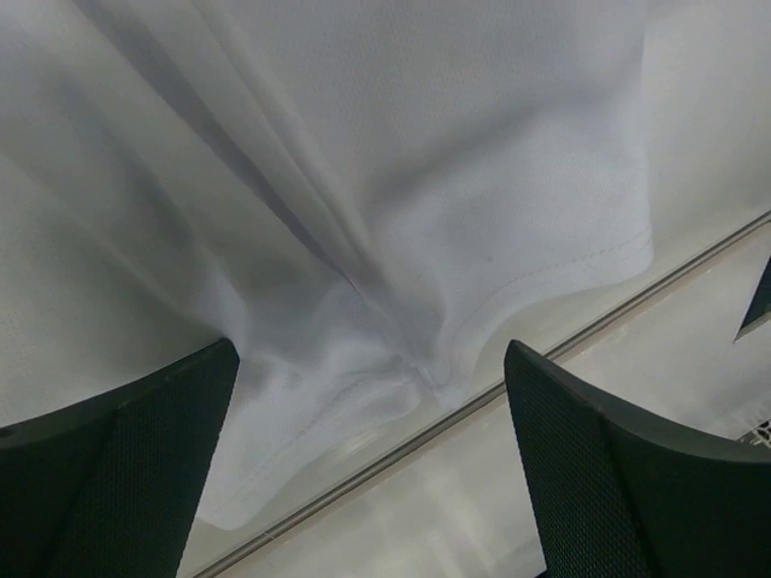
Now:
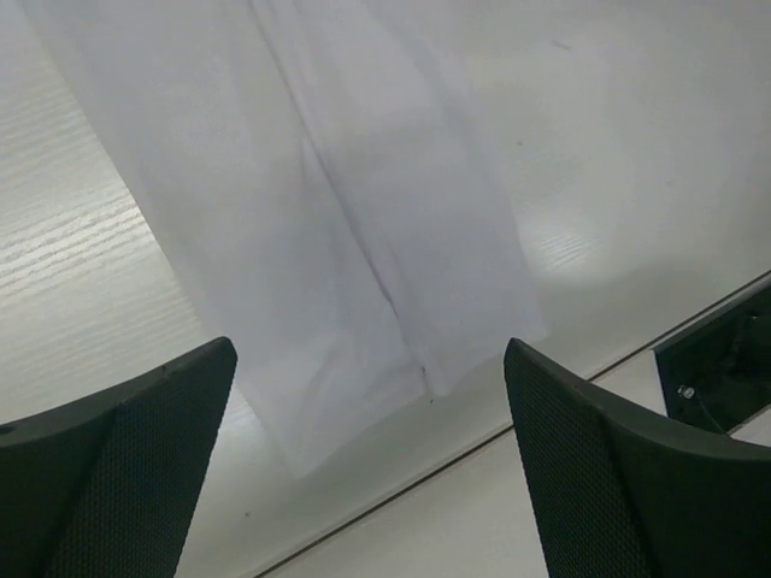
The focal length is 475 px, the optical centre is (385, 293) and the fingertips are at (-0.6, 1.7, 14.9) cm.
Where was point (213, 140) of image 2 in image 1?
out of view
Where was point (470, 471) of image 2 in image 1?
[483, 425]
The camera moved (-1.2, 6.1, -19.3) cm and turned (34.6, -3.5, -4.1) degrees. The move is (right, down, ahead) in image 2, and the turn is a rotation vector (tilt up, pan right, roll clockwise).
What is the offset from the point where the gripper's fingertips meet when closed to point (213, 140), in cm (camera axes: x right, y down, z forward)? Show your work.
In image 1: out of view, so can't triangulate
Estimated depth ≈ 26.4 cm
Right of the camera = (x - centre x) · depth / focal length = (213 - 385) · 26.4 / 475 = -9.6 cm
Down from the camera = (y - centre y) · depth / focal length = (140 - 293) · 26.4 / 475 = -8.5 cm
Offset = (right, down, depth) - fingertips = (-9.6, -8.5, 26.4) - (-0.6, 1.7, 14.9) = (-9.0, -10.2, 11.5) cm
Between the fingers? no
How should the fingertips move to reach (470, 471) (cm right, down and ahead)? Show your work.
In image 1: (483, 425)
Lens distortion: small
Without the rotation = (483, 425) rotated by (-34.6, 3.5, 4.1) degrees = (545, 885)
Shift in y = 885 - 471 = 414 px
Pixels from centre = 885 - 293 = 592 px
Depth = (focal length · move down - pixels from centre · move ahead) / shift = (475 · 6.1 - 592 · (-19.3)) / 414 = (2897.5 - (-11425.6)) / 414 = 14323.1 / 414 = 34.6 cm
Right of the camera = (x - centre x) · depth / focal length = (470 - 385) · 34.6 / 475 = 6.2 cm
Down from the camera = (y - centre y) · depth / focal length = (471 - 293) · 34.6 / 475 = 13.0 cm
Offset = (right, down, depth) - fingertips = (6.2, 13.0, 34.6) - (-0.6, 1.7, 14.9) = (6.8, 11.3, 19.7) cm
Between the fingers? no
